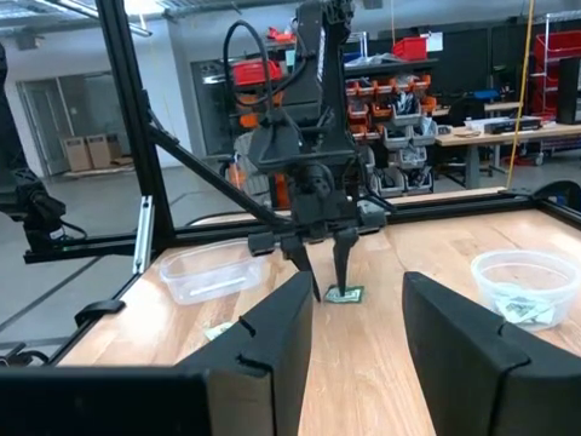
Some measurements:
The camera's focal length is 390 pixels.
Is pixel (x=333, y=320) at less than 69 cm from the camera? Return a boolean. True
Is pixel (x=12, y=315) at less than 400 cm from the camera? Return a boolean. True
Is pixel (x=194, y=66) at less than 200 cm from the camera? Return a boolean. False
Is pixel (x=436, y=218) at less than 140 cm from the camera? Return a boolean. True
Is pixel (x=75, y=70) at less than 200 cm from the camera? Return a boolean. False
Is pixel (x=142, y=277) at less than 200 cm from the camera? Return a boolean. True
